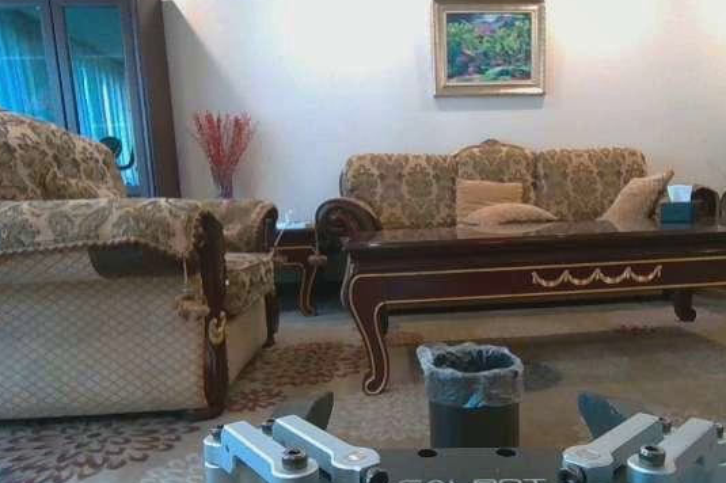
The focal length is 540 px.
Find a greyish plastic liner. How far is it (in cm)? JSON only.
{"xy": [468, 375], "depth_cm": 117.3}
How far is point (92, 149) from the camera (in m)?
2.179
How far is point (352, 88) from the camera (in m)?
3.741
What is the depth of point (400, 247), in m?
1.726
